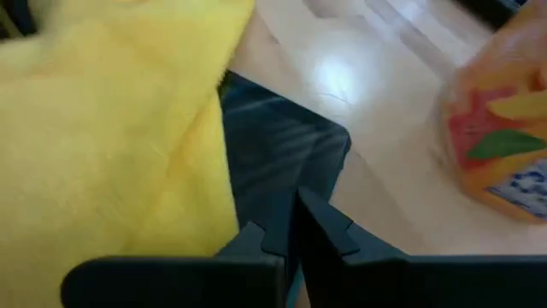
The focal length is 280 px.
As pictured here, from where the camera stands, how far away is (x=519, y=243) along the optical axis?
0.133 meters

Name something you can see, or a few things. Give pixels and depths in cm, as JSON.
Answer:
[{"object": "dark tablet", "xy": [279, 154], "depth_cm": 12.6}]

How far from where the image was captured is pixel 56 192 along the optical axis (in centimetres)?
8.3

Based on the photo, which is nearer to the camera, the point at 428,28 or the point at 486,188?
the point at 486,188

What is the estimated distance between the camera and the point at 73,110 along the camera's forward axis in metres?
0.095

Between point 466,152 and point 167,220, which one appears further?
point 466,152

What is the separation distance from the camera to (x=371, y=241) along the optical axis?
64 mm

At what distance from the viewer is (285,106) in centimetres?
14.3

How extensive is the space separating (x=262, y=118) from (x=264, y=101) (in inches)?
0.45

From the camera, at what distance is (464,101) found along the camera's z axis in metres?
0.150

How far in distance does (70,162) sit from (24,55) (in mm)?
52

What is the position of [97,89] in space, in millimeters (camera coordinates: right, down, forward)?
(-65, -24, 102)

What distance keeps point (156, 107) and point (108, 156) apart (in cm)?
2.5

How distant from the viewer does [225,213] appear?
3.98 inches

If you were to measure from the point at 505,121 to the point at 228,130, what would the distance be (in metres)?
0.127

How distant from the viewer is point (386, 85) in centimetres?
17.7

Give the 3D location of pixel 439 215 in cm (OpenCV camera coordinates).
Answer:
(7.9, 2.9, 13.1)

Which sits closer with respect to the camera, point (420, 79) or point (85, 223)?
point (85, 223)
